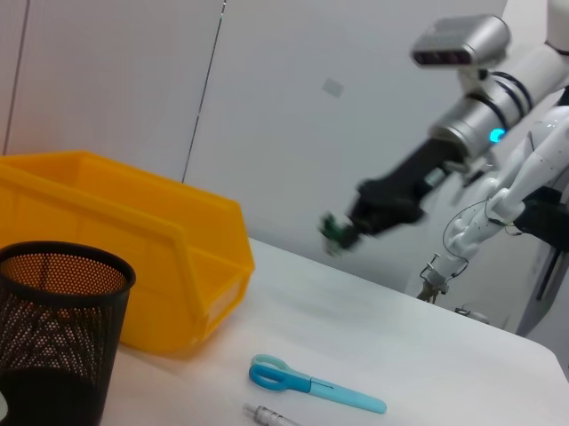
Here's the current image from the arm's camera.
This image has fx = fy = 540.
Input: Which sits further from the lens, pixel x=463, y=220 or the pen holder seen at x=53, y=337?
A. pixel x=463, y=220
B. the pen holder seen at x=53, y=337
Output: A.
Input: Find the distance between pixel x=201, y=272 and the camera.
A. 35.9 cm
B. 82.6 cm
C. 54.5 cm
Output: C.
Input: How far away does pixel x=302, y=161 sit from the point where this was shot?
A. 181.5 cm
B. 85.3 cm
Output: B.
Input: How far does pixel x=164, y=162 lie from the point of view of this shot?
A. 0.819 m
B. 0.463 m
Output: A.
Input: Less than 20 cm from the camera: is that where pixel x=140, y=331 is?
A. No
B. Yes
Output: A.
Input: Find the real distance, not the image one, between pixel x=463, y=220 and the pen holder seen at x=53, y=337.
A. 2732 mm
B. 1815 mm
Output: B.
